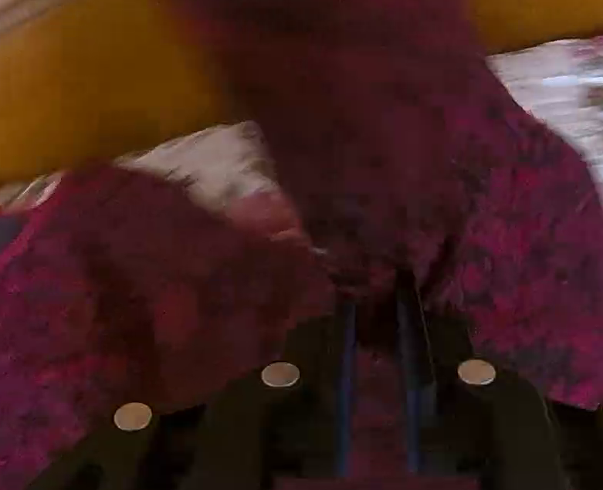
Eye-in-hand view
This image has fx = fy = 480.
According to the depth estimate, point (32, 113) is 15.4 inches from the camera.
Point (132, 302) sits 9.4 inches from the camera.
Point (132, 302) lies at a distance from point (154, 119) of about 8.6 inches.
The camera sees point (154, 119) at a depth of 15.8 inches.
